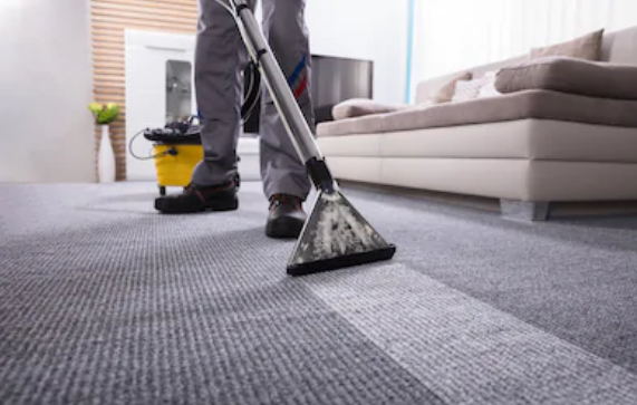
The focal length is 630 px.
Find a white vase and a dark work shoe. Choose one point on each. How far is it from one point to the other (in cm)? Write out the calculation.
White vase: at (106, 157), depth: about 437.3 cm
Dark work shoe: at (200, 200), depth: about 225.0 cm
Offset in the image plane: about 108.8 cm
Depth offset = 437.3 - 225.0 = 212.3 cm
Distance = sqrt(offset in the image plane^2 + depth offset^2) = sqrt(108.8^2 + 212.3^2) = 238.6 cm
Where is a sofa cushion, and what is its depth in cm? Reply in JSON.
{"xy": [363, 108], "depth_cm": 344.1}
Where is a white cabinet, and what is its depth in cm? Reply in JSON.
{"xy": [155, 97], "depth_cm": 445.9}
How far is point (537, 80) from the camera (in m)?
2.200
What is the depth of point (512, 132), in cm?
224.3
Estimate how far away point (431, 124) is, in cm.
262.9
